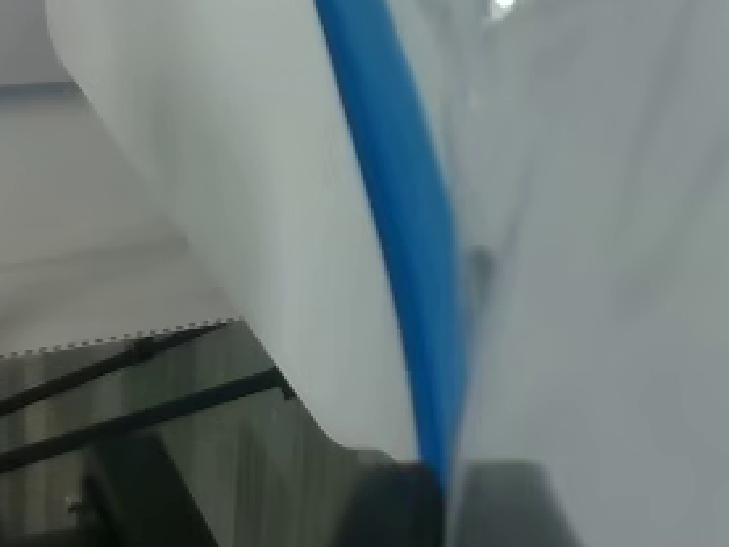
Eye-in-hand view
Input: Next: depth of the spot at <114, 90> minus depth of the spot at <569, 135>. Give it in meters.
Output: Something like 0.32 meters.
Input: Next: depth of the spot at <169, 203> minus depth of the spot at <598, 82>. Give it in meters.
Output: Something like 0.29 meters.
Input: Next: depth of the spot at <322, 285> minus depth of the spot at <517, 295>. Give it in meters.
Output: Something like 0.13 meters.
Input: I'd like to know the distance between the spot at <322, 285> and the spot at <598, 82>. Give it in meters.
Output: Roughly 0.18 meters in a straight line.
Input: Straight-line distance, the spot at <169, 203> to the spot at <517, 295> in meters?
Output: It comes to 0.29 meters.
